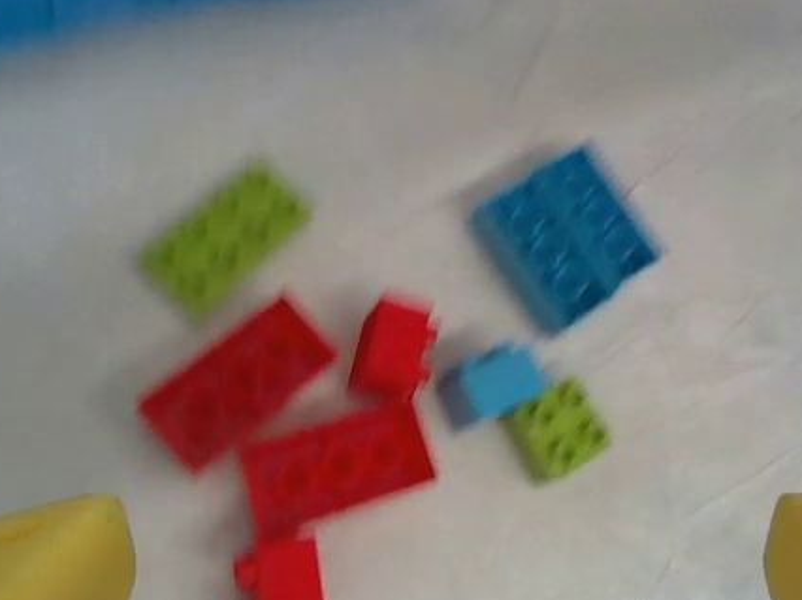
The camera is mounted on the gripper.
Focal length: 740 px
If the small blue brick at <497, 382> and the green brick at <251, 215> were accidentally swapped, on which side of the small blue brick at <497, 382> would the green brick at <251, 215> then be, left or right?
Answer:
right
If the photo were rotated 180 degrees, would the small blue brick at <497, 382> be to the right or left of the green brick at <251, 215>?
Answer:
left
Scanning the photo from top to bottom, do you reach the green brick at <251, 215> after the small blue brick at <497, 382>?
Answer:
no
